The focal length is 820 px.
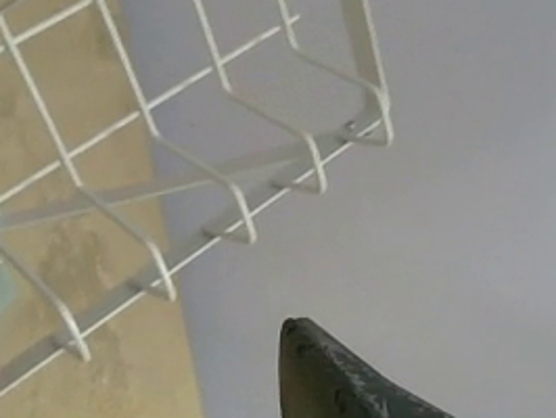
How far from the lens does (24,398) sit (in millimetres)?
416

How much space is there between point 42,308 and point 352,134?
205 mm

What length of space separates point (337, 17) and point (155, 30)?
0.465 feet

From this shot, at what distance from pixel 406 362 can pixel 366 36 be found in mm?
349

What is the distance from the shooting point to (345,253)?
24.75 inches

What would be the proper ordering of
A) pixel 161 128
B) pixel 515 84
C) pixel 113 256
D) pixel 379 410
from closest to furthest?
pixel 379 410
pixel 113 256
pixel 515 84
pixel 161 128

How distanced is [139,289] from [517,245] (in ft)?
1.199

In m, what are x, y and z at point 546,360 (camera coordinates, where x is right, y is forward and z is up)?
(0.188, 0.611, -0.108)

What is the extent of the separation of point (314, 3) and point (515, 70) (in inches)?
5.75

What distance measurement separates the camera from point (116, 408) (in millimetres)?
508

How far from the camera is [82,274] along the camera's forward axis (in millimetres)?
490

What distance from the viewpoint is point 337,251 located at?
2.068 feet

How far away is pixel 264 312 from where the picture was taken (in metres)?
0.653

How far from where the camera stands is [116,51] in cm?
56.5

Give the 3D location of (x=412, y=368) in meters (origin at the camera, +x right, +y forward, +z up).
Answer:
(0.099, 0.635, -0.120)

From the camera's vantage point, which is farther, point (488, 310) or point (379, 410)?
point (488, 310)

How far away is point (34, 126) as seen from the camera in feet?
1.514

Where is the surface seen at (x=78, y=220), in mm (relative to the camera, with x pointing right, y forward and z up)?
(-126, 501, -7)

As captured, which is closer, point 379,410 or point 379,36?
point 379,410

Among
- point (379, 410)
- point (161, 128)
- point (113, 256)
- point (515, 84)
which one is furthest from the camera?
point (161, 128)

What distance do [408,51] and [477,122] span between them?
69mm

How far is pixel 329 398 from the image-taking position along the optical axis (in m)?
0.111

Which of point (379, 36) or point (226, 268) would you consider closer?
point (379, 36)
